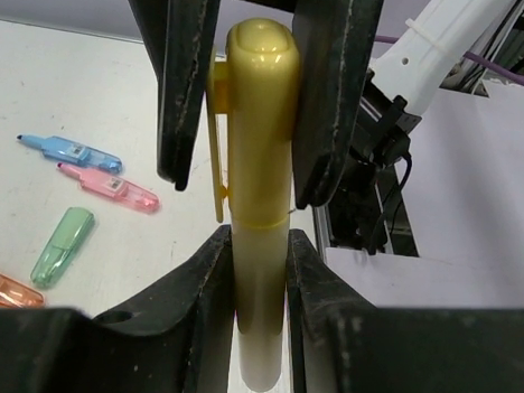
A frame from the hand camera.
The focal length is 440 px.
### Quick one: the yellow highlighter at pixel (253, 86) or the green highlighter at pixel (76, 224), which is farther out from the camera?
Measured from the camera, the farther of the green highlighter at pixel (76, 224) and the yellow highlighter at pixel (253, 86) is the green highlighter.

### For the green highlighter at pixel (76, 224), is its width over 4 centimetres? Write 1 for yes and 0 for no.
0

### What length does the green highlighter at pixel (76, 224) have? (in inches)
At full length, the green highlighter at pixel (76, 224) measures close to 3.3 inches.

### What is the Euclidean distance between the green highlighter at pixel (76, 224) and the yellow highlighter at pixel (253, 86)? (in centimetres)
The direct distance between the green highlighter at pixel (76, 224) and the yellow highlighter at pixel (253, 86) works out to 40.1 centimetres.

